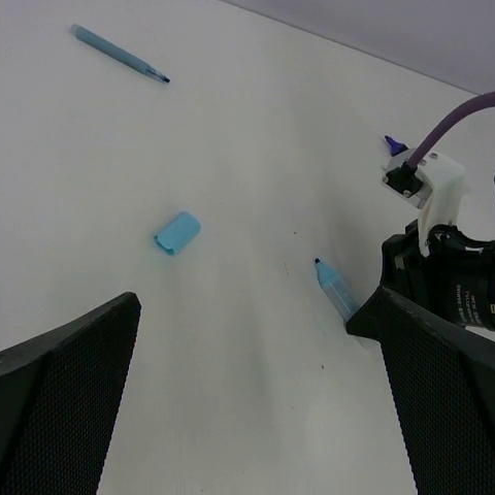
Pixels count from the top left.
If I stand where the camera is, which way do I move my hand to go from the blue cap at (183,229) to the marker at (81,33), right or left?
Options: right | left
Answer:
left
If the marker at (81,33) is to end up where the blue cap at (183,229) is now, must it go right or left in the camera view?
Options: right | left
Answer:
right
